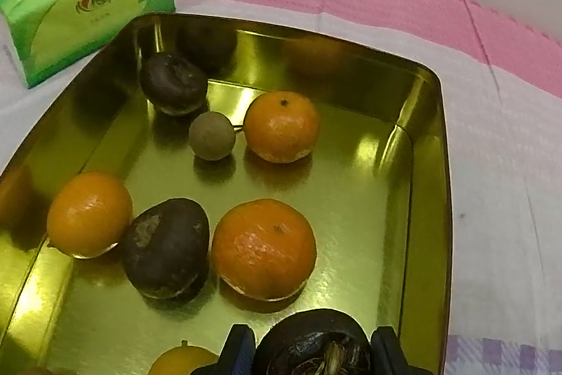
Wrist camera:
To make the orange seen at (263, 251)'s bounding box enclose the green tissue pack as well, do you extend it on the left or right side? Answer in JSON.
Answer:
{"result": "left"}
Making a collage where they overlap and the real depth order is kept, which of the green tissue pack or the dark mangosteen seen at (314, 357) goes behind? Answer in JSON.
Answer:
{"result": "the green tissue pack"}
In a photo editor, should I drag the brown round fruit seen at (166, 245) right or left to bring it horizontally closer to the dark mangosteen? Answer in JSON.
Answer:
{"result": "right"}
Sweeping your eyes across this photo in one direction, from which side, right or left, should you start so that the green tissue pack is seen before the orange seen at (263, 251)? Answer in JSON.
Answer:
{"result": "left"}
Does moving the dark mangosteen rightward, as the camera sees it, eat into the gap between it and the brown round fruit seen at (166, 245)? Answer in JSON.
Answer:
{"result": "no"}
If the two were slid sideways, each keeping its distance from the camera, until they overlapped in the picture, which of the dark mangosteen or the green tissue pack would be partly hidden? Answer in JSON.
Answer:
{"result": "the green tissue pack"}
